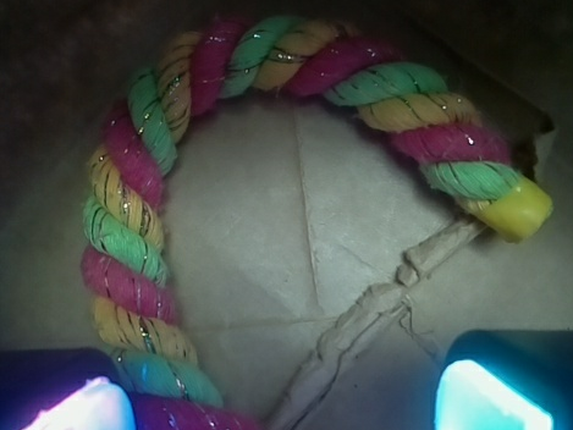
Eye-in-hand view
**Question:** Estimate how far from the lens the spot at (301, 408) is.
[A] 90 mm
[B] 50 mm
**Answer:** A

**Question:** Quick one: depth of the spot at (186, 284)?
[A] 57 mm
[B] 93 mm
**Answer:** B

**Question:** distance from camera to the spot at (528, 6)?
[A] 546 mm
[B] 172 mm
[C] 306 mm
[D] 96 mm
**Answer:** D

